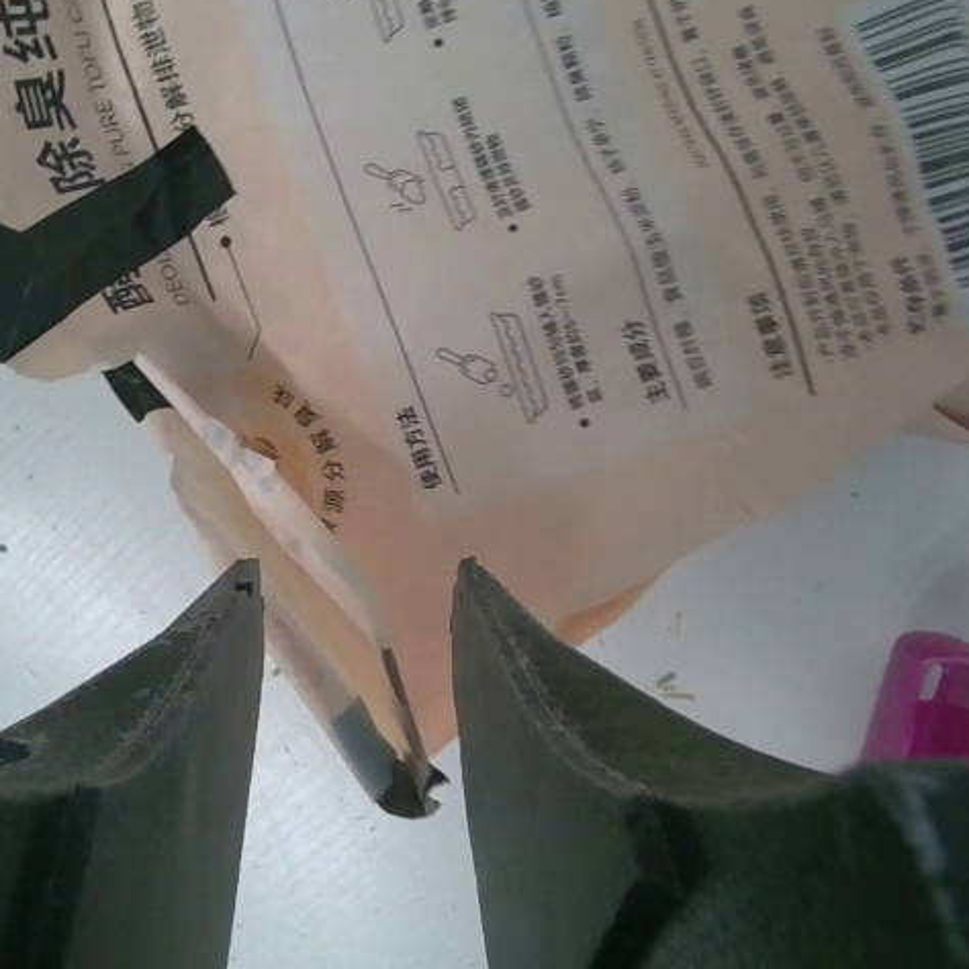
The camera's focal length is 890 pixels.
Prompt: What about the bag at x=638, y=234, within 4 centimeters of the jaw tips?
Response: No.

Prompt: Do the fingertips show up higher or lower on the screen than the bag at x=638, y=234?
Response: Lower.

